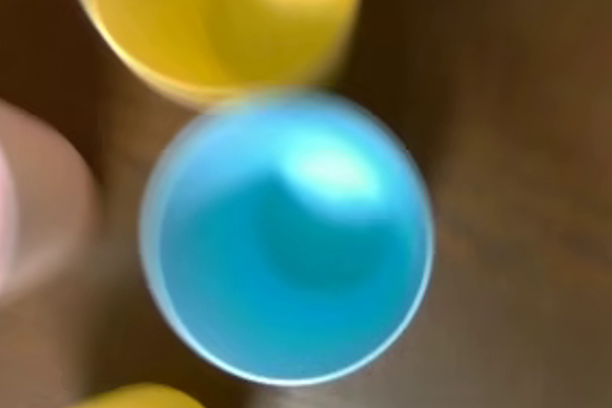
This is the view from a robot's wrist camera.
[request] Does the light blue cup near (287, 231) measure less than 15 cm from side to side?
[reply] yes
